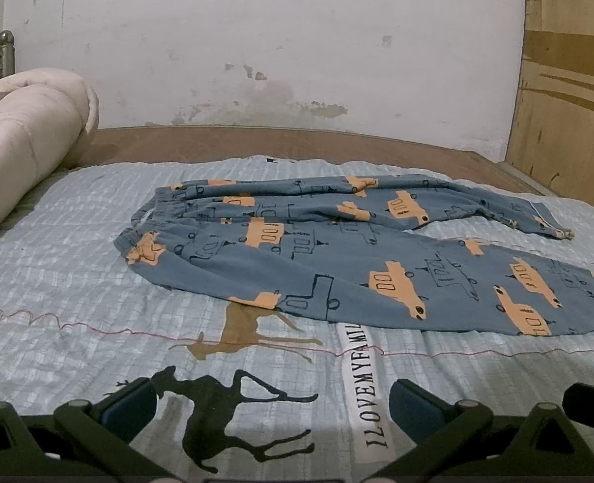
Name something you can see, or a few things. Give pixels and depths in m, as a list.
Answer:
- pants (369, 258): 0.349 m
- bed (25, 307): 0.244 m

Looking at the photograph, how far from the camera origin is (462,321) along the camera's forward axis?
260 mm

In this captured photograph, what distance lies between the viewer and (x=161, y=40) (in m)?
1.226

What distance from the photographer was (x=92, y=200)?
0.467m

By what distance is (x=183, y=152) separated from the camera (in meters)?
0.952

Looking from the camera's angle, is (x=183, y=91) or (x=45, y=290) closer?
(x=45, y=290)

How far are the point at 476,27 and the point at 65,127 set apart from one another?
4.849 feet

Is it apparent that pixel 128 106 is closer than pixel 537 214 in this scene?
No

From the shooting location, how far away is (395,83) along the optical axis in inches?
51.67

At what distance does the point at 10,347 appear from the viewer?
0.650 ft

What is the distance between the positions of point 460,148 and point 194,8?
1.210 meters

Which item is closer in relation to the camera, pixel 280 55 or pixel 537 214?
pixel 537 214

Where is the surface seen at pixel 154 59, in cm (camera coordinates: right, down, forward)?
(-55.2, -75.4, 126.1)

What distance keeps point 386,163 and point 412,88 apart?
55.0 centimetres

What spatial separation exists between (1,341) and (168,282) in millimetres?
149

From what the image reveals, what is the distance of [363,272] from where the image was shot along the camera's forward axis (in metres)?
0.324

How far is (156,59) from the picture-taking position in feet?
4.142

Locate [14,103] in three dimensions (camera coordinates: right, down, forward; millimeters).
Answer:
(-529, -293, 511)
